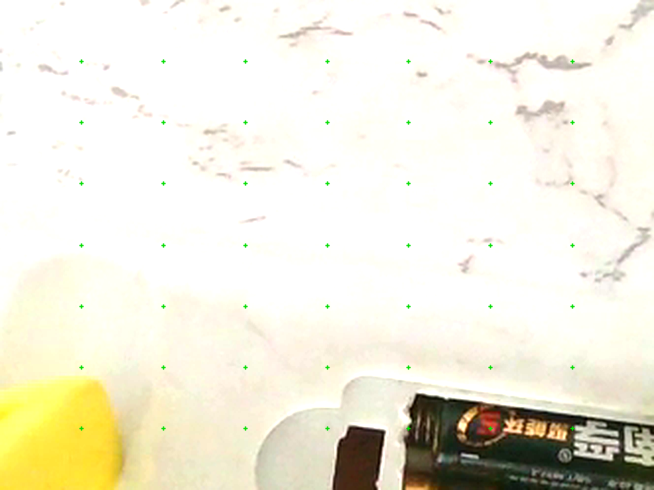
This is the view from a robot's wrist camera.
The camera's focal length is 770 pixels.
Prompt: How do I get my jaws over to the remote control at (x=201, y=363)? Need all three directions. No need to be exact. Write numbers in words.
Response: Three centimetres to the left; zero centimetres up; one centimetre forward

